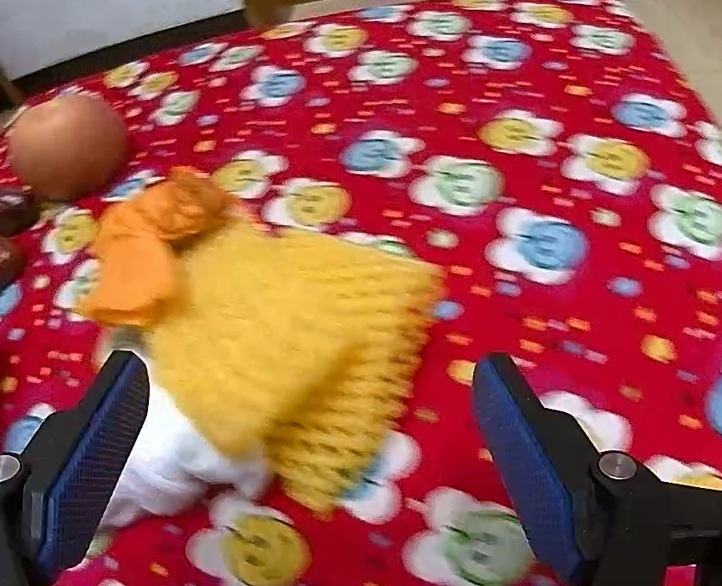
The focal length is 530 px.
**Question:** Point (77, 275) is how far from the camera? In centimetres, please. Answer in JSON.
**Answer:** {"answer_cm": 25.7}

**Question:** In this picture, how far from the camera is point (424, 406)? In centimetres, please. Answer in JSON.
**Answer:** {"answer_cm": 18.4}

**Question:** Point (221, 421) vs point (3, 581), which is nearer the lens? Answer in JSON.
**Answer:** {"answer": "point (3, 581)"}

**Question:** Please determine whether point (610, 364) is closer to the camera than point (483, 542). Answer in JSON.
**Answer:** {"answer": false}

